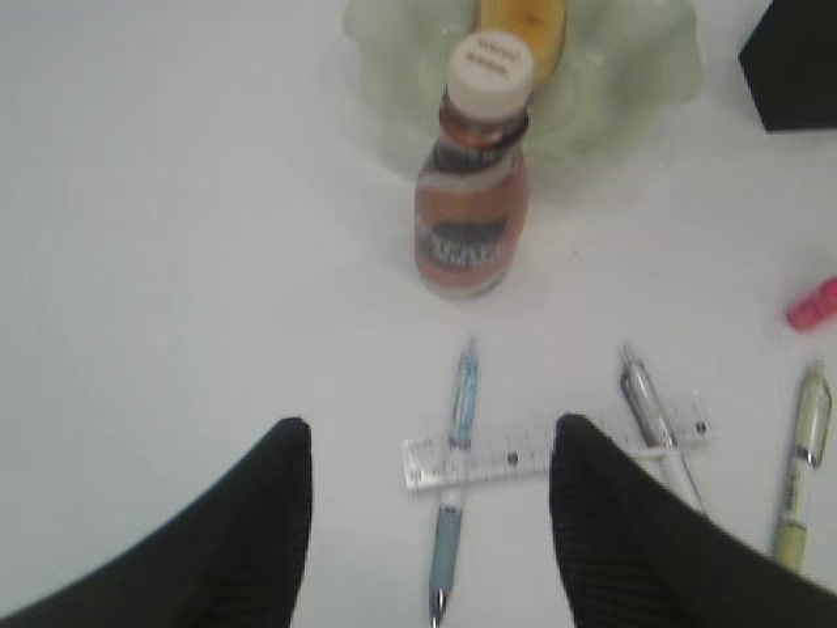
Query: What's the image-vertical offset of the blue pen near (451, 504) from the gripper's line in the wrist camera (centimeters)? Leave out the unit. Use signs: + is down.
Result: 14.0
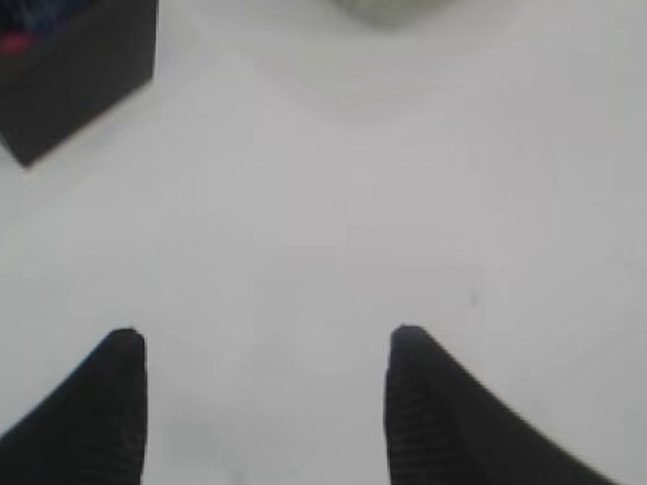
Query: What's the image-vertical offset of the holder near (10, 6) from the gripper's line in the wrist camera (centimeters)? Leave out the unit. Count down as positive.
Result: -4.0
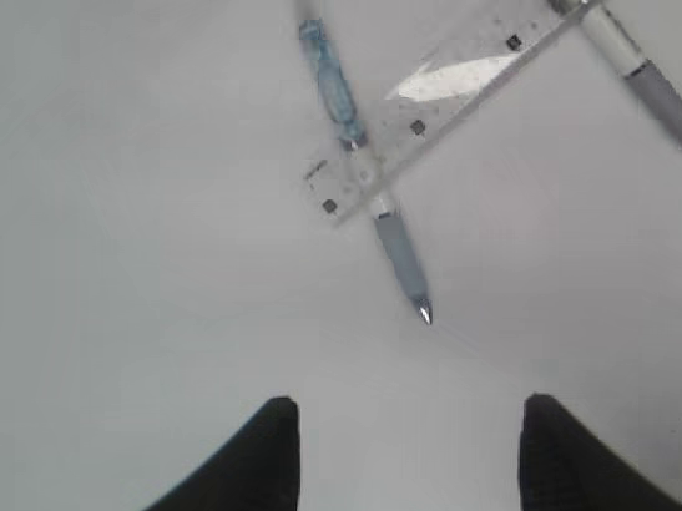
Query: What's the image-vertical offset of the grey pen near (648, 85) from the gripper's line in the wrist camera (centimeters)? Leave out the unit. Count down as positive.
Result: -5.6
